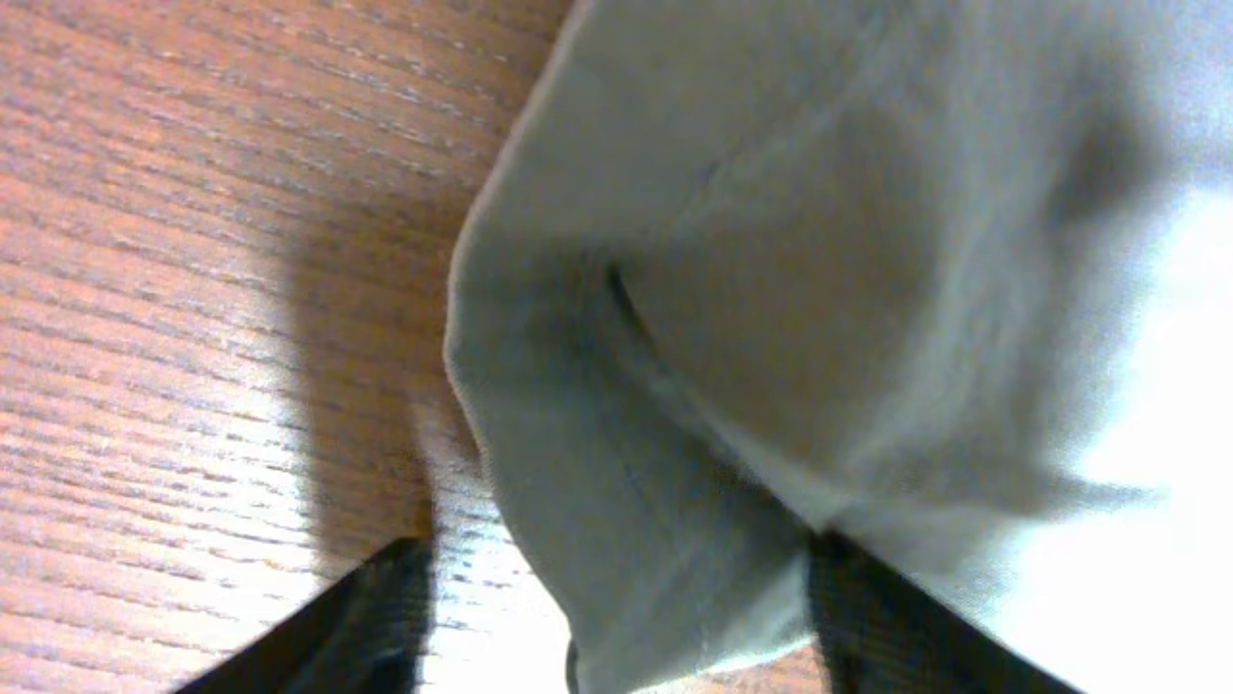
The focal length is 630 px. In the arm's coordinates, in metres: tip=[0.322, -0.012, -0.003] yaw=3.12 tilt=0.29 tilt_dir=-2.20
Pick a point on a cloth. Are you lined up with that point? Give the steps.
Cloth: pixel (840, 280)
Spot straight below the gripper: (609, 546)
Gap right in the picture: about 0.035 m
Gap up in the picture: about 0.044 m
Picture right, in the arm's axes = (cos(yaw), sin(yaw)) = (cos(3.12), sin(3.12)) = (-1.000, 0.022)
Picture up, in the arm's axes = (-sin(yaw), cos(yaw)) = (-0.022, -1.000)
Move = gap right * picture right + gap up * picture up = 0.035 * (-1.000, 0.022) + 0.044 * (-0.022, -1.000) = (-0.036, -0.043) m
Goal = tip + move = (0.322, -0.012) + (-0.036, -0.043) = (0.286, -0.055) m
Length of the move = sqrt((-0.036)^2 + (-0.043)^2) = 0.056 m
Lined up (within 0.02 m)? 0.056 >= 0.02, so no
